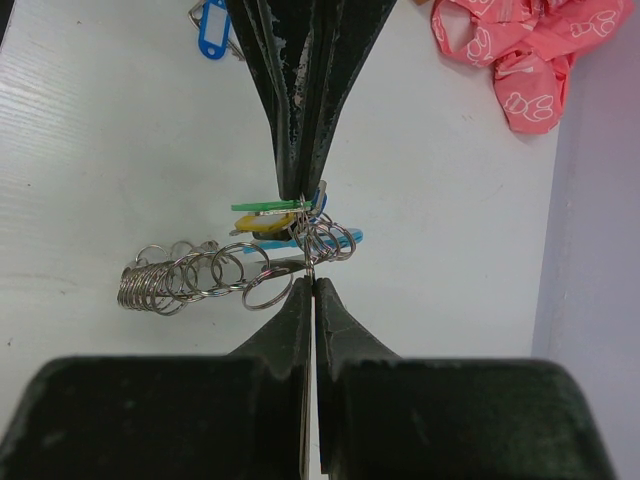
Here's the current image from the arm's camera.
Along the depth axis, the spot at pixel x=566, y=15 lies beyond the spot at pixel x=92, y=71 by 30.9 centimetres.
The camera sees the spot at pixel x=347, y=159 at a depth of 38.9 centimetres.
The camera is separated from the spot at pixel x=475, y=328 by 51.8 centimetres.
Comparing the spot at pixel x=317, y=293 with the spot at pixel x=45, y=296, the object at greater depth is the spot at pixel x=45, y=296.
